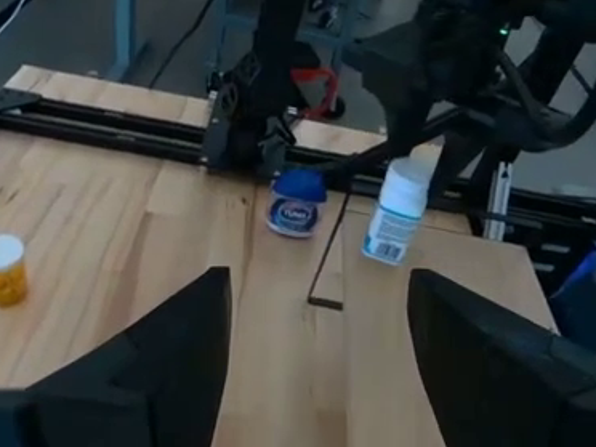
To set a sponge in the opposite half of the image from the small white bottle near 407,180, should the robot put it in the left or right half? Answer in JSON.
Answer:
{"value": "left"}
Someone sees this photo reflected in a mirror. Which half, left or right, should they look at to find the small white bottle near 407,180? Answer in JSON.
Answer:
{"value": "left"}
